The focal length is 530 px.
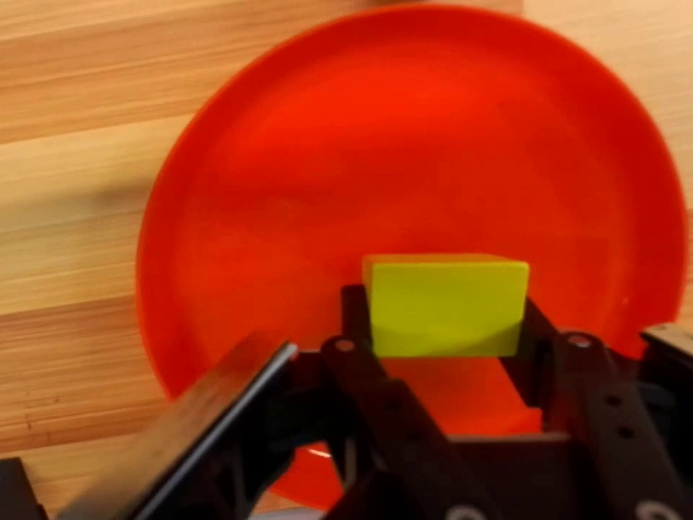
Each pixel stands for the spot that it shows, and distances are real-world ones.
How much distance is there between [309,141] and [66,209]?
91 mm

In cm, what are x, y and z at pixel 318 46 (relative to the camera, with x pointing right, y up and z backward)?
(-0.9, 6.5, -16.2)

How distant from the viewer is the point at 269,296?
200 mm

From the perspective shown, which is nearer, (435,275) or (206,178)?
(435,275)

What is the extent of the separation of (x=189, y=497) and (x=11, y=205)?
15.3 cm

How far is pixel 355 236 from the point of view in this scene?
194 mm

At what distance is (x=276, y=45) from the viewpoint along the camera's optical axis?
6.16 inches

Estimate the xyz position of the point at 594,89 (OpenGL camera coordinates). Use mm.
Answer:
(77, 53, -164)

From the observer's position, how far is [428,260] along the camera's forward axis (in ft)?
0.502

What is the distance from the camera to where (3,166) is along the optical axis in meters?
0.184

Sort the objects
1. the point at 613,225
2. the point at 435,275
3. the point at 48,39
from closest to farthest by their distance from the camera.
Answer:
the point at 435,275 → the point at 48,39 → the point at 613,225

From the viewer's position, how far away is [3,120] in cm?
17.8

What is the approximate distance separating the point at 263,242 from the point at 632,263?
0.134 m

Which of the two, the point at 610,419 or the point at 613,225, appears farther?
the point at 613,225

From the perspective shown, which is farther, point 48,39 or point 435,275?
point 48,39

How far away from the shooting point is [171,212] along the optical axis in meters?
0.178

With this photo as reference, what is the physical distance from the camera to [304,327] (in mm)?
205

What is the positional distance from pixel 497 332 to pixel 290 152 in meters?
0.091

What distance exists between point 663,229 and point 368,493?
0.150m

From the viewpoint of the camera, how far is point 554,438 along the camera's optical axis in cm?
9.8

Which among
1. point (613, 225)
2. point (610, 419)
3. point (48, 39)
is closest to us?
point (610, 419)

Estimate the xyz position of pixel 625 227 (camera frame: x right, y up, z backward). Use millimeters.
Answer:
(100, 12, -189)

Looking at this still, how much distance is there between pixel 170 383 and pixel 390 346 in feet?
0.285
